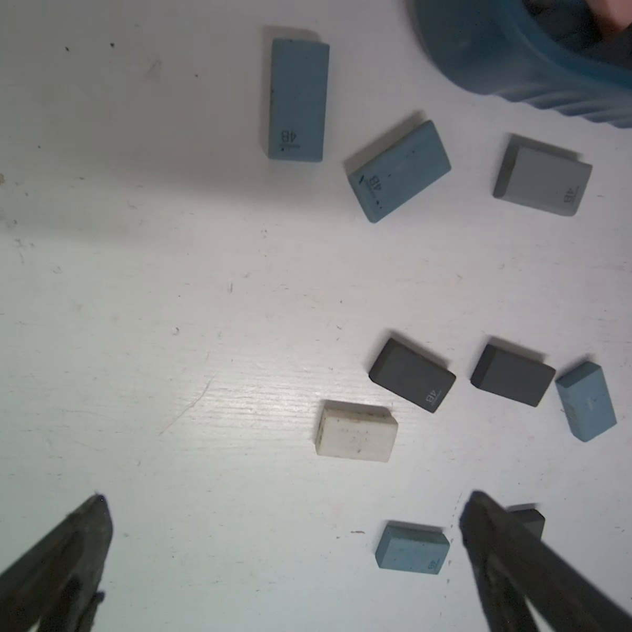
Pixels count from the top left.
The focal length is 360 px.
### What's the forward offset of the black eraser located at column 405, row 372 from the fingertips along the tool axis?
Approx. 10 cm.

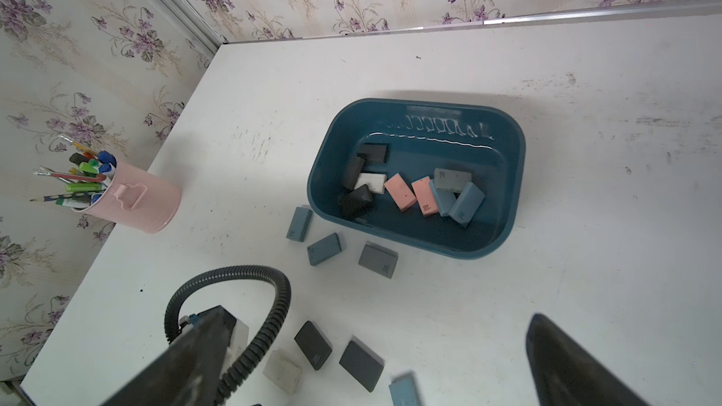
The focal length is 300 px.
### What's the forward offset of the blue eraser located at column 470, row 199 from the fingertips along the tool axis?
Approx. 23 cm.

